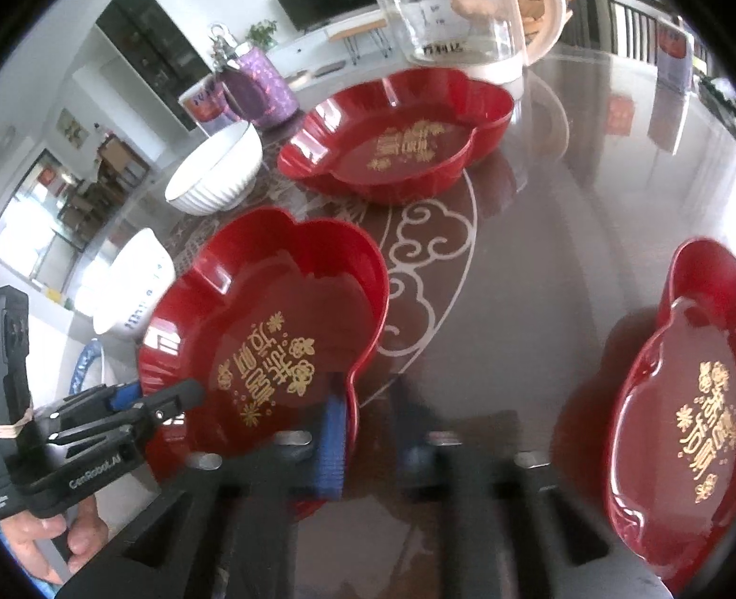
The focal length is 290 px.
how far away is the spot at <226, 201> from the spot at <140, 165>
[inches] roughly 174.2 inches
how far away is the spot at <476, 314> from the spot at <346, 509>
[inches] roughly 4.6 inches
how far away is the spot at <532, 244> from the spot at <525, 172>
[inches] roughly 2.5 inches
